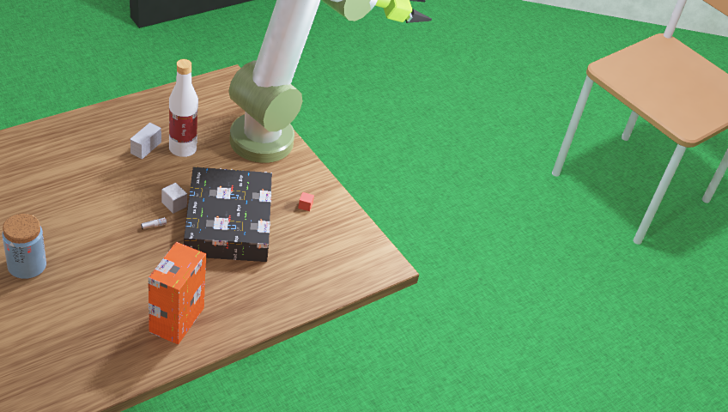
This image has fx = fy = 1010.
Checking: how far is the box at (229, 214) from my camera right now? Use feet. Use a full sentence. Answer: The camera sees the box at (229, 214) at a depth of 7ft.
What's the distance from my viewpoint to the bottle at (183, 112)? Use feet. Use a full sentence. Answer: From the viewpoint of this photo, the bottle at (183, 112) is 7ft away.
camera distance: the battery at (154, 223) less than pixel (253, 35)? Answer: yep
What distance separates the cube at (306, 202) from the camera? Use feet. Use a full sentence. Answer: Relative to the camera, the cube at (306, 202) sits at a depth of 7ft.
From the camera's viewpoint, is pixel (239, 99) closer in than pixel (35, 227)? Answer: nope
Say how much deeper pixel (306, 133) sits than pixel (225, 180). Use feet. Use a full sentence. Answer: Pixel (306, 133) sits deeper in the scene than pixel (225, 180), by 5ft.
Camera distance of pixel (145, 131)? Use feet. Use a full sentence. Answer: Along the camera's viewing axis, pixel (145, 131) is 7ft out.
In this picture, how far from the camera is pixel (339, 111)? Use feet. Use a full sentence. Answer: The picture puts pixel (339, 111) at a depth of 12ft.
